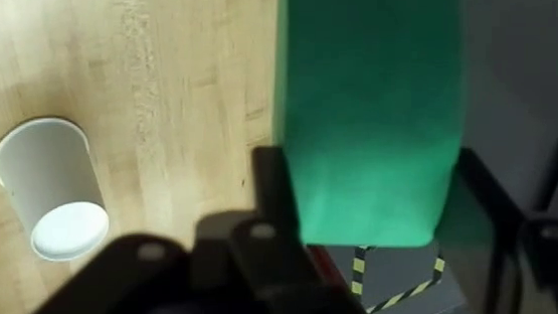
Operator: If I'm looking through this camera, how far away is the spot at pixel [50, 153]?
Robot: 57.5 cm.
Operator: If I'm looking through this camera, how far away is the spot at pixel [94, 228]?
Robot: 56.8 cm.
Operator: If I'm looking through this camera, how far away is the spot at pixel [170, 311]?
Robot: 11.3 cm.
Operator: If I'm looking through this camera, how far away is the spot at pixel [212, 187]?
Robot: 75.0 cm.
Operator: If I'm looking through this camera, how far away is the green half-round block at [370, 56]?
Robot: 15.4 cm.
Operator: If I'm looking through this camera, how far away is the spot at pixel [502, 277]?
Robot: 13.9 cm.
